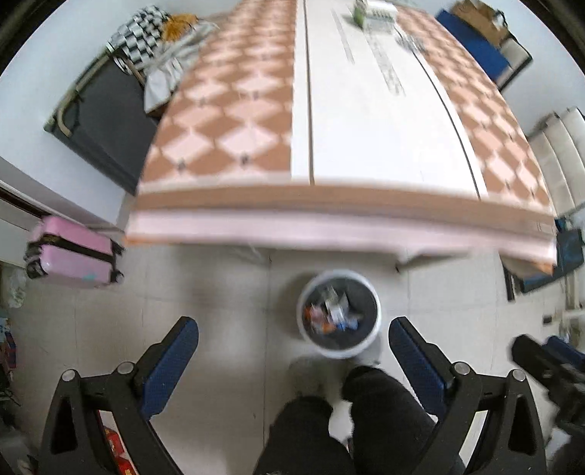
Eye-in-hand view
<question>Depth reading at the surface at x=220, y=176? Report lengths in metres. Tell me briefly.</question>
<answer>The surface at x=220, y=176 sits about 0.228 m away.</answer>
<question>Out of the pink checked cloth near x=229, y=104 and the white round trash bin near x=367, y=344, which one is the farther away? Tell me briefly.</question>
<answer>I'd go with the white round trash bin.</answer>
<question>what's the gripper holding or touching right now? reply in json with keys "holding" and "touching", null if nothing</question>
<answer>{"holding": null, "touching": null}</answer>
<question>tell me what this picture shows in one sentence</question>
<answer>a wide-angle view looking down past two dark gripper fingers at a round white bin with some trash in it on a tiled floor, next to a long table with a brown and white checked covering.</answer>
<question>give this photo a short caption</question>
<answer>open gripper above a bin by a table</answer>
